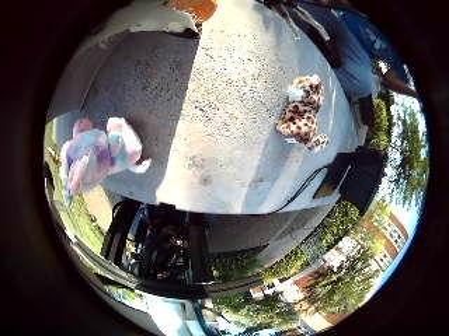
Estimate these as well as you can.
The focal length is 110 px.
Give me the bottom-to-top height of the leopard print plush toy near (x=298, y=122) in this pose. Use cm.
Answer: Approximately 7.3 cm
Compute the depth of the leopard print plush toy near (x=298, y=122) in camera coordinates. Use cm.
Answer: Approximately 15.6 cm
